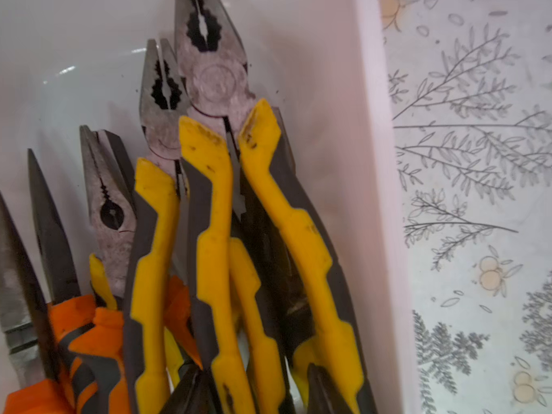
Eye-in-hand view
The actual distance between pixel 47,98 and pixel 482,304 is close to 23.1 cm.
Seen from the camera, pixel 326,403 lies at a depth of 7.0 cm.
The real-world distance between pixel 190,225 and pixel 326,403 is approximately 6.0 cm.
